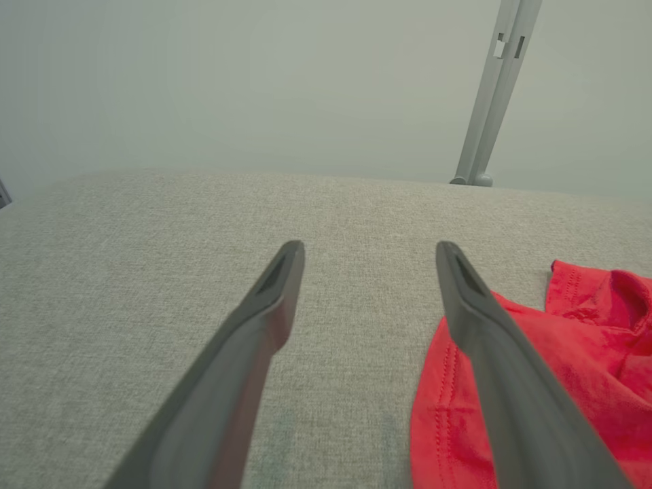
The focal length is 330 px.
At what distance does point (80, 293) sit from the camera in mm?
221

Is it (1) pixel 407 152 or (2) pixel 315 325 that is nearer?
(2) pixel 315 325

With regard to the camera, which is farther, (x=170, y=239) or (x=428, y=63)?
(x=428, y=63)

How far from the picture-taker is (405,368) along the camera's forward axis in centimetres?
17.5

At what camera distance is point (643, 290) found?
0.179 m

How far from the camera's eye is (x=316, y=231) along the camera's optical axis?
10.61 inches

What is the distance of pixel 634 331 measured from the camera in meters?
0.168

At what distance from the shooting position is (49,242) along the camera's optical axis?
0.265m

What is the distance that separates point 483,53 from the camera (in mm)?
520

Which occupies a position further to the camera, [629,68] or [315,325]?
[629,68]

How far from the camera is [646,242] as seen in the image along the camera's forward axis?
274 millimetres

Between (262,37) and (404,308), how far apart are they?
52.3cm

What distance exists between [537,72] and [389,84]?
0.266 metres

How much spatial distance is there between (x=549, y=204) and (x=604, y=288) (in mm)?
167

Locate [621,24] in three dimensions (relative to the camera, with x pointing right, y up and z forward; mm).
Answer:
(493, 370, 476)

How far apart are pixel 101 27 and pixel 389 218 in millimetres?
589

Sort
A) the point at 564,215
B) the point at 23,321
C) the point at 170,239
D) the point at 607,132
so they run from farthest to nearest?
the point at 607,132 > the point at 564,215 > the point at 170,239 > the point at 23,321

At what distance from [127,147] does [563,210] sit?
2.424 feet

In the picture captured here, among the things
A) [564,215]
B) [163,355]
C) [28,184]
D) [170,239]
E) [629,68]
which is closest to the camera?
[163,355]

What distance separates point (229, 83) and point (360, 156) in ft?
0.875

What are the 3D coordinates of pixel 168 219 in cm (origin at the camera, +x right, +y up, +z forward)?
(-13.0, 2.1, 28.5)

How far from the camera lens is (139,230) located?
0.894 feet

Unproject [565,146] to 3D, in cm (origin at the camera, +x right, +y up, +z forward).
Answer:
(48.2, 19.8, 61.2)
